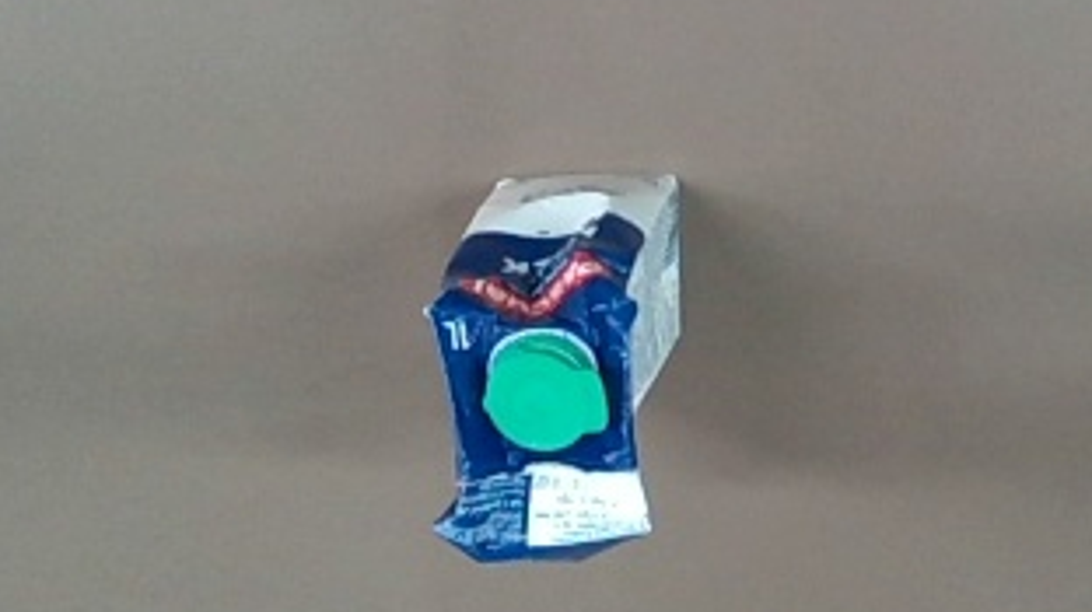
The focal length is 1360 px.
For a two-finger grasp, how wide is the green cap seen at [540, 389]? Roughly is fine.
0.03 meters
